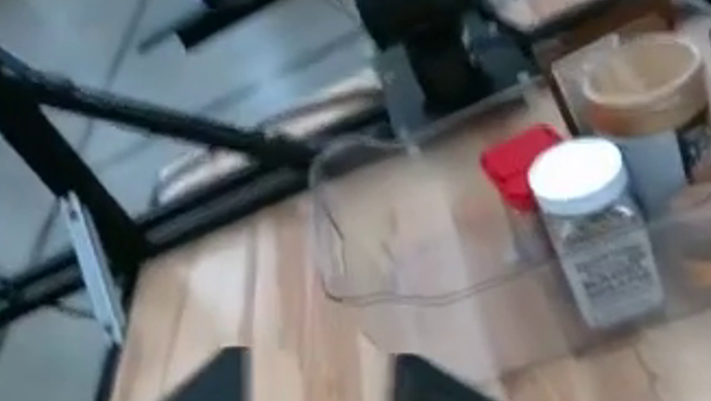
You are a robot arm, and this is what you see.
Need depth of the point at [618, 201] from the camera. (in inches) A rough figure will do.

about 15 inches

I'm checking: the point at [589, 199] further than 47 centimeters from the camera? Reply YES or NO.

NO

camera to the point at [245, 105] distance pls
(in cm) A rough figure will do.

about 303 centimeters

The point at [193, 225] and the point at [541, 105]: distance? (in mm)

about 352 millimeters

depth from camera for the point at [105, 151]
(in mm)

about 3384 millimeters

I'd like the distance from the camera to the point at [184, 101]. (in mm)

about 3383 millimeters

